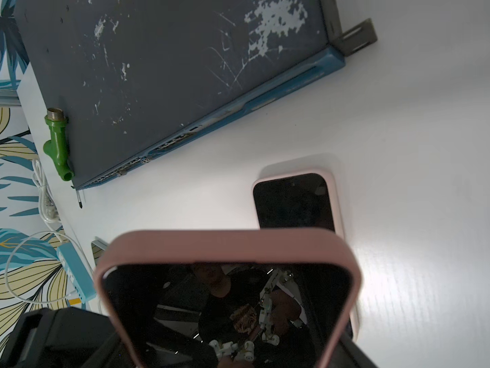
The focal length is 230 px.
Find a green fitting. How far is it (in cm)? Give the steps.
Pixel: (55, 148)
Edges: (51, 107), (60, 176)
Apparent size = sqrt((60 - 51)^2 + (176 - 107)^2) = 70 px
Actual size ≈ 10.3 cm
Depth = focal length * actual size / apparent size = 230 * 10.3 / 70 = 33.8 cm
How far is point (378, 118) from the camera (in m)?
0.160
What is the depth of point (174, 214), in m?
0.323
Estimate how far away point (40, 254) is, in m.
0.667
